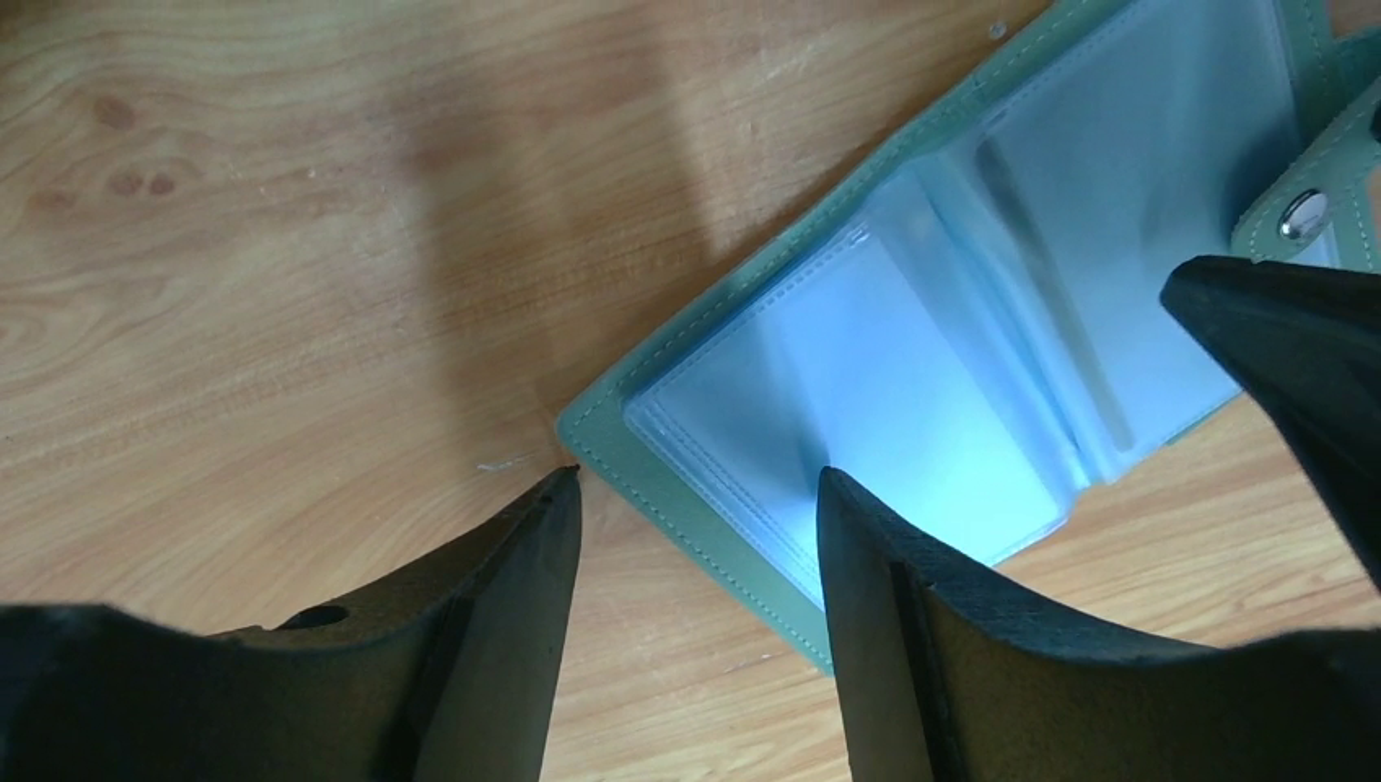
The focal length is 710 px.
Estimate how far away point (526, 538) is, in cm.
10.1
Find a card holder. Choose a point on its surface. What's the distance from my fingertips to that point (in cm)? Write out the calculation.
Where the fingertips would meet: at (696, 480), depth ≈ 14.9 cm
Card holder: at (937, 349), depth ≈ 14.2 cm
Forward = object depth - fingertip depth = 14.2 - 14.9 = -0.7 cm
Right of the fingertips ≈ 4.9 cm
Down from the fingertips ≈ -2.7 cm
Distance = sqrt(forward^2 + right^2 + down^2) = sqrt((-0.7)^2 + 4.9^2 + (-2.7)^2) = 5.6 cm
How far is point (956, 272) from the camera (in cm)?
13.6
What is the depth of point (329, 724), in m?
0.051
